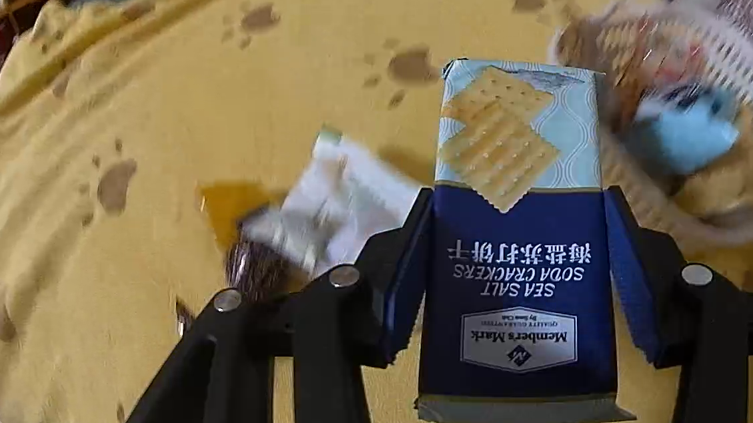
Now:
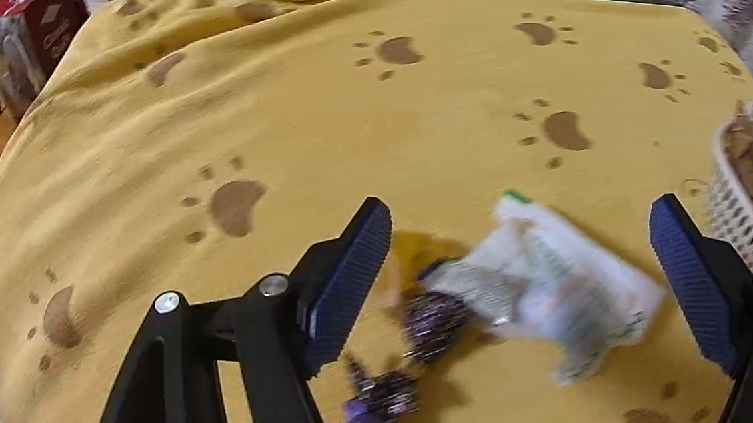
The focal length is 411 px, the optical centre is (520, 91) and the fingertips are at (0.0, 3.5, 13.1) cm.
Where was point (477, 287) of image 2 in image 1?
[282, 230]
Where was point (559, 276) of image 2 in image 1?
[367, 212]
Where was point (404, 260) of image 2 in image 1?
[225, 210]
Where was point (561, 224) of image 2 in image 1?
[372, 160]
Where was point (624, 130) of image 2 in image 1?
[480, 58]
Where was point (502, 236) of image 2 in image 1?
[312, 177]
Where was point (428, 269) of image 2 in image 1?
[249, 217]
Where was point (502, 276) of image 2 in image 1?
[314, 218]
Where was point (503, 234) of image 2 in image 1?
[313, 175]
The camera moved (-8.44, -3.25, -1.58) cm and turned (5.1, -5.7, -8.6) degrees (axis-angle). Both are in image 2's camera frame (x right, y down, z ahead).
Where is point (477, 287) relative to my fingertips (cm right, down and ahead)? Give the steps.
In image 1: (282, 230)
Lens distortion: too large to triangulate
Estimated depth ≈ 18.7 cm
Right of the camera ≈ -2.2 cm
Down from the camera ≈ 9.7 cm
Offset = (right, down, depth) - fingertips = (-2.2, 9.7, 18.7) - (0.0, 3.5, 13.1) = (-2.2, 6.2, 5.6) cm
Between the fingers? no
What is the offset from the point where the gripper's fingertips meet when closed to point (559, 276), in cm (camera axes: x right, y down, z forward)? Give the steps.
In image 1: (367, 212)
Lens distortion: too large to triangulate
Estimated depth ≈ 19.8 cm
Right of the camera ≈ 2.0 cm
Down from the camera ≈ 9.6 cm
Offset = (right, down, depth) - fingertips = (2.0, 9.6, 19.8) - (0.0, 3.5, 13.1) = (2.0, 6.1, 6.7) cm
Between the fingers? no
